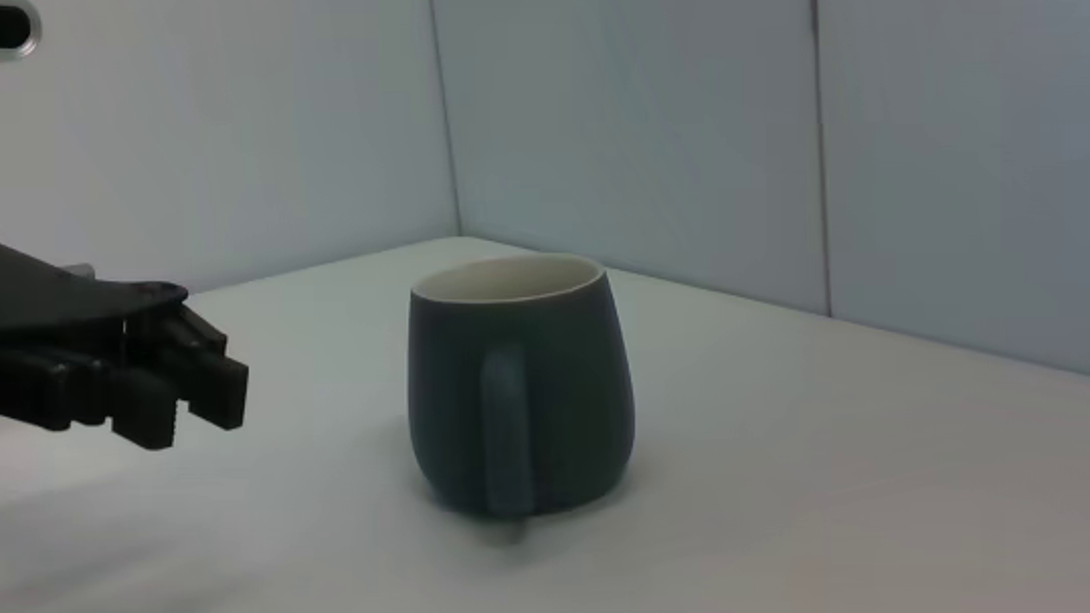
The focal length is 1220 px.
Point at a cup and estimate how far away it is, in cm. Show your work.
Location: (522, 383)
Edge pixels: (408, 400), (629, 374)
Span in pixels = √((629 − 408)² + (400 − 374)²) = 223 px
True span ≈ 9.1 cm
Distance from the camera = focal length × true span ÷ span in pixels = 1220 × 9.1 ÷ 223 = 49.8 cm
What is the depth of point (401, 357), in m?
0.700
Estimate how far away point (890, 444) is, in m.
0.514
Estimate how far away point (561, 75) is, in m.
0.856
